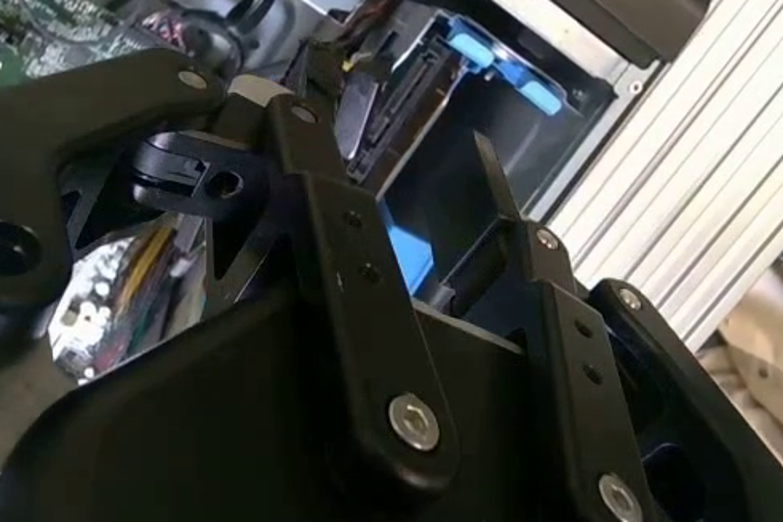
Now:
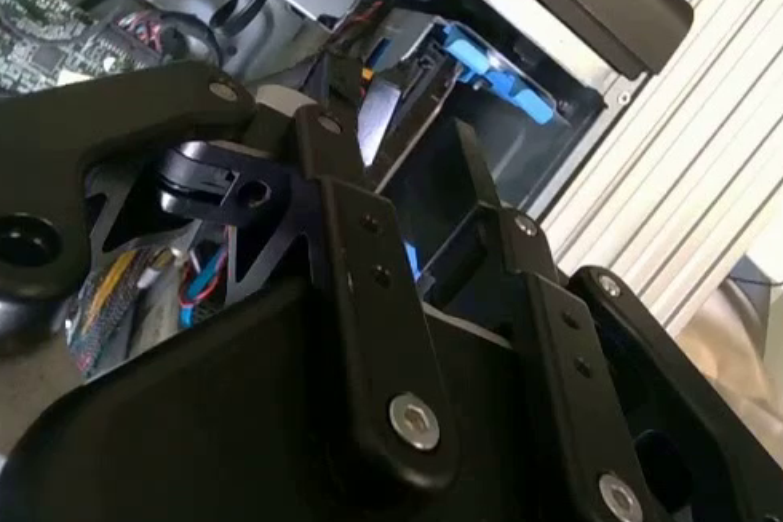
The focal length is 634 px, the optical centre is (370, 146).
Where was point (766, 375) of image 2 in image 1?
out of view
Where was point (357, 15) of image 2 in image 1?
[370, 7]
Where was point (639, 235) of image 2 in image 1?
[678, 220]
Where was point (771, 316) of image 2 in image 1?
out of view
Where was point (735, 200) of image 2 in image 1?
[782, 182]
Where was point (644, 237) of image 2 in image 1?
[683, 221]
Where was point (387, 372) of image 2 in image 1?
on the gripper
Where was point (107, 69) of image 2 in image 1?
hidden
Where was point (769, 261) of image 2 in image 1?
out of view
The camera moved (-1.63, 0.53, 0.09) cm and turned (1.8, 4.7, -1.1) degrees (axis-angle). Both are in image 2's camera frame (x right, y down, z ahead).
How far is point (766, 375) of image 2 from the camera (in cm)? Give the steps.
Match in image 1: out of view, so can't triangulate
Depth by eye ≈ 76.9 cm
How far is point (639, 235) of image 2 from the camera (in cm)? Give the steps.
Match in image 1: (678, 220)
Lens distortion: small
Without the rotation = (678, 220) rotated by (-1.8, -4.7, 1.1) degrees = (616, 243)
Parallax in x = 616 - 639 = -23 px
Pixels from centre = 616 - 370 = 246 px
Depth = (focal length * move right - pixels from centre * move ahead) / parallax = (634 * (-1.63) - 246 * 0.09) / (-23) = (-1033.42 - 22.14) / (-23) = -1055.56 / (-23) = 45.9 cm
